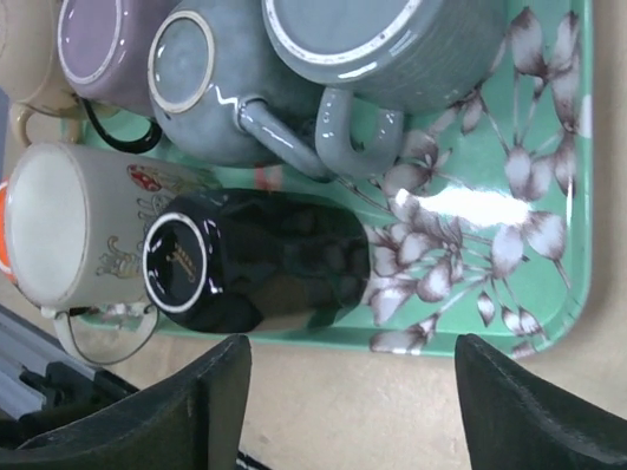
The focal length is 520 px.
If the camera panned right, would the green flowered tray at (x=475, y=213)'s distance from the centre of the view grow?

No.

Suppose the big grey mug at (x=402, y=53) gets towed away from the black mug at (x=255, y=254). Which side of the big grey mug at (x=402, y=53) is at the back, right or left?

Left.

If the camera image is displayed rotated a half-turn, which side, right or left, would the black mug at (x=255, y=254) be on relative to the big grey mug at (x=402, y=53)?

Right.

